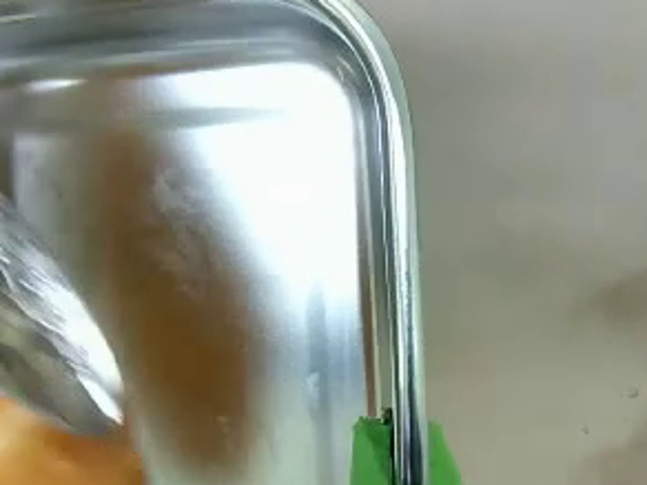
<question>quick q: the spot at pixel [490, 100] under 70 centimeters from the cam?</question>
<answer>Yes</answer>
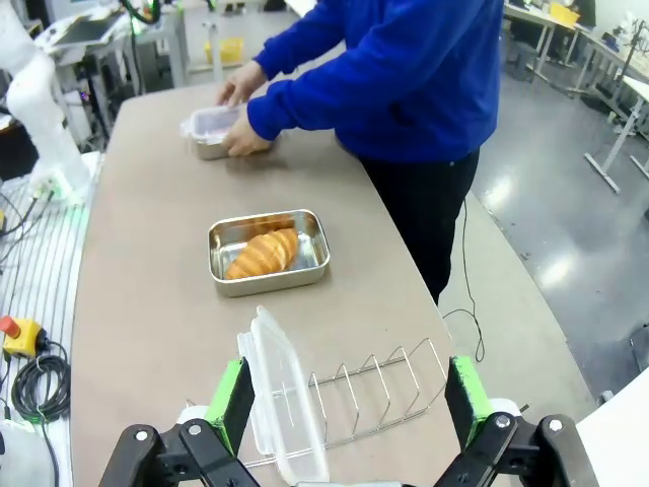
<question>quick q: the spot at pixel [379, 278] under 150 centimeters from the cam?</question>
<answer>Yes</answer>
